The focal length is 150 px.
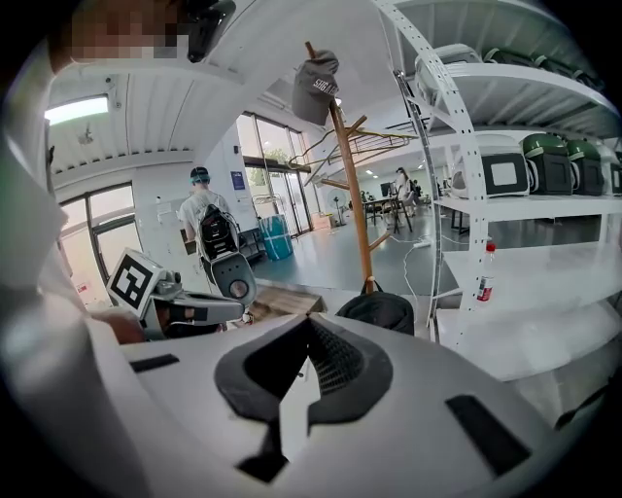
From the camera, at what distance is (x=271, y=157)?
13.630 ft

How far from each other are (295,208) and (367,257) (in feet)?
15.073

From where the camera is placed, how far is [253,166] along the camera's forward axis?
3.691 metres

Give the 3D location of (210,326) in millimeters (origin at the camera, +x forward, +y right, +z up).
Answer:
(174, -148, -120)

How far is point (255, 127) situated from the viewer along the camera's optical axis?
361.7cm

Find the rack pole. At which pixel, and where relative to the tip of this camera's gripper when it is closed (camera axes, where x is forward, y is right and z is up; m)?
[356, 194], offset (0.328, 0.150, 0.213)

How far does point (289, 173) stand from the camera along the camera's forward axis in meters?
4.701

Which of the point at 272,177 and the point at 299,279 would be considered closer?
the point at 299,279

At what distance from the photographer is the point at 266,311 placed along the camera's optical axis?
1615mm

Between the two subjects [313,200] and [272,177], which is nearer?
[272,177]

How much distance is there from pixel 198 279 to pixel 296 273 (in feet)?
5.581

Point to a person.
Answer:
(195, 206)

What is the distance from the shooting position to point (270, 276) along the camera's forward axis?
2172 millimetres

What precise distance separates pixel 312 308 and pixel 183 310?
4.523 ft

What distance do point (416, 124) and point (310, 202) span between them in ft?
16.247

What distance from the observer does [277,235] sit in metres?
2.891

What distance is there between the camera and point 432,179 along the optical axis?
675 mm

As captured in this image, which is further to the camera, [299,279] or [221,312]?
[299,279]

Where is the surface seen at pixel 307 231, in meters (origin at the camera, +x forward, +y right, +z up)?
(5.225, -0.118, 0.501)
